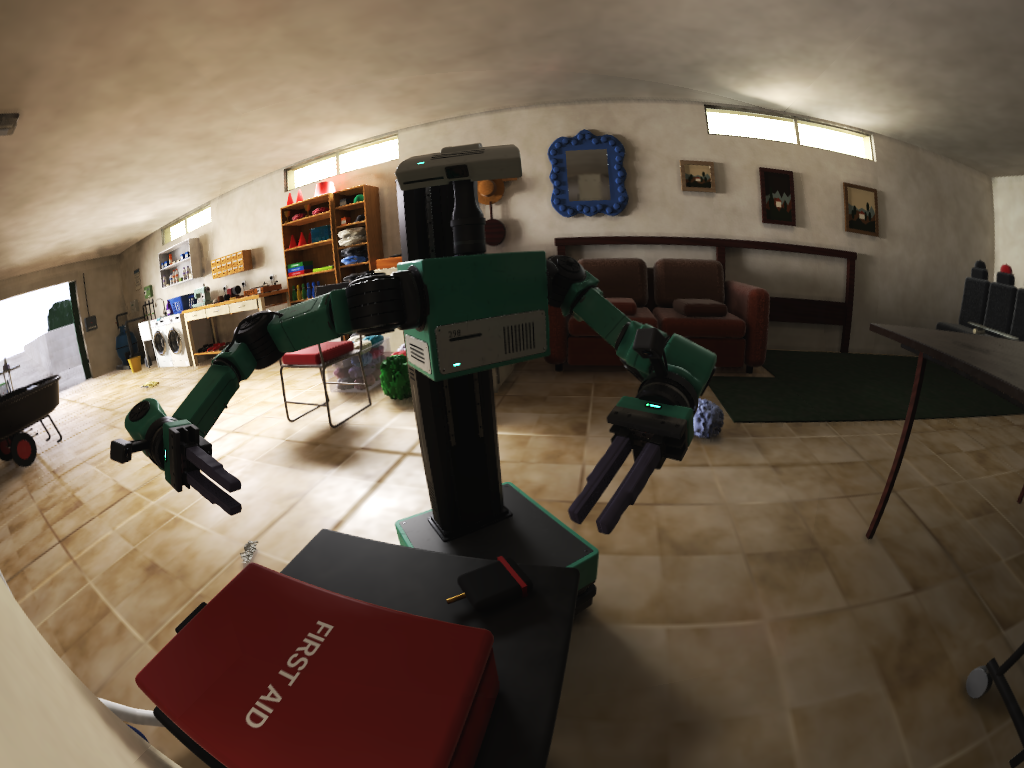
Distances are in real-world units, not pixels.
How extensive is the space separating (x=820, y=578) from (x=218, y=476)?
1.51 m

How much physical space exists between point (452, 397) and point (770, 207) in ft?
12.72

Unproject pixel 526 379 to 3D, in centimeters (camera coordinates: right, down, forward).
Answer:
(11.2, -3.5, 307.4)

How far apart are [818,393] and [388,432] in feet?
9.67

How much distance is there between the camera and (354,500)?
1.59 metres

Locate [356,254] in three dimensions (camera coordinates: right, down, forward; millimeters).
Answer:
(-1683, -1401, 3948)

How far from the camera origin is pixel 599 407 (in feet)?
7.99

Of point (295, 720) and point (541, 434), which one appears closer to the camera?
point (295, 720)

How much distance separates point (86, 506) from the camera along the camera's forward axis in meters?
1.30

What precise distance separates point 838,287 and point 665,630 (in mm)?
4137

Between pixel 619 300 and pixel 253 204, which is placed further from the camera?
pixel 253 204

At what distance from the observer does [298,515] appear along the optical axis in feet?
4.82

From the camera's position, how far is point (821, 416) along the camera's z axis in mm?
1950

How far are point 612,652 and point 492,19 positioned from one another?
10.152ft

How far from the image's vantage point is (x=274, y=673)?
8.44 inches

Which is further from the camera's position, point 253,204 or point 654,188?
point 253,204

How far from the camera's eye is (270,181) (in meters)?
4.19

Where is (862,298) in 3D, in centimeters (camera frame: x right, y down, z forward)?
(379.9, -92.7, 308.6)

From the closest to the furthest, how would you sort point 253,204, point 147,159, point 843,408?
point 843,408
point 147,159
point 253,204

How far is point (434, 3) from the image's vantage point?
149.8 centimetres

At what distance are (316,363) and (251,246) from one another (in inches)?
151.04

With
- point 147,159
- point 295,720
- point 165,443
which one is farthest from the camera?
point 147,159

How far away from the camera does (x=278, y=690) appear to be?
0.20 m
